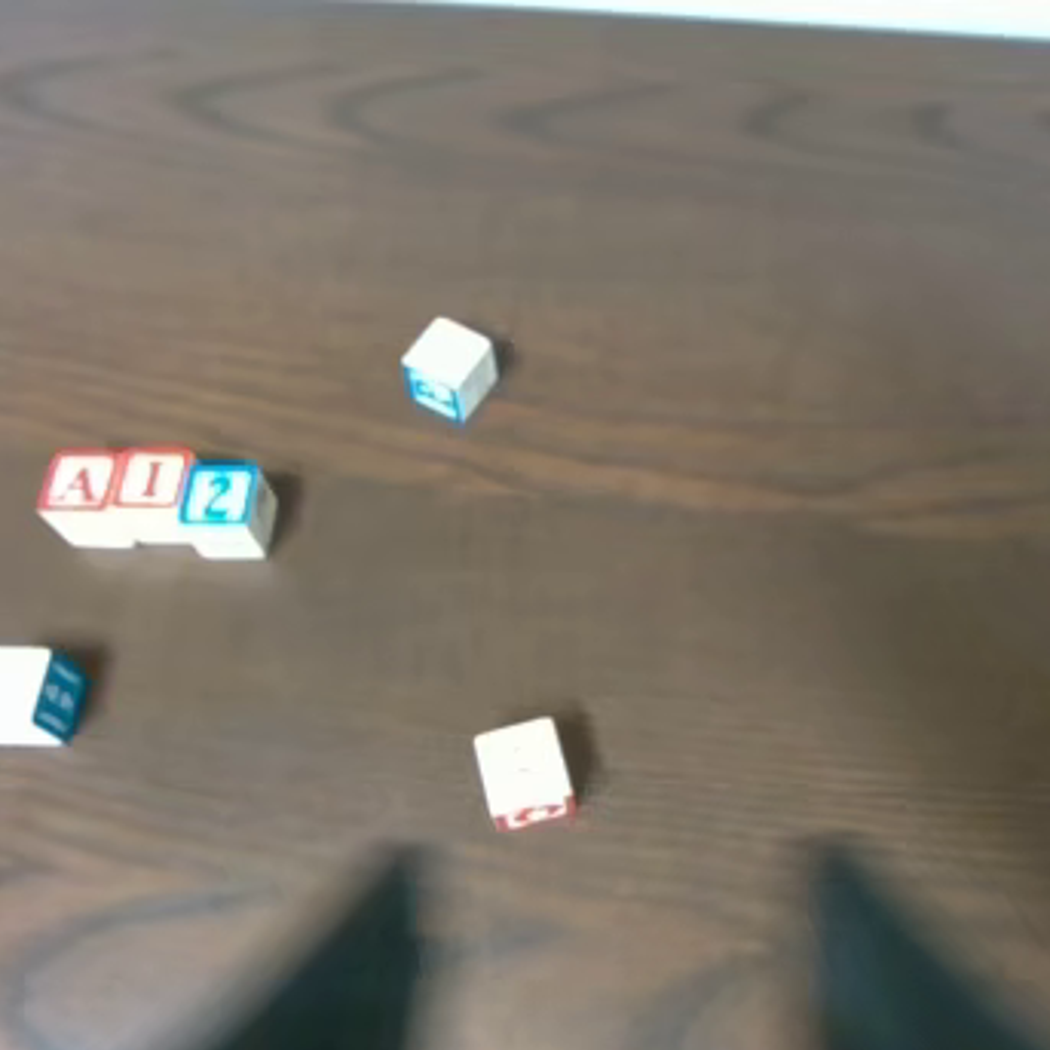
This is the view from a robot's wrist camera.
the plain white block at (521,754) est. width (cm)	3.0
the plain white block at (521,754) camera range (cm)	36.2
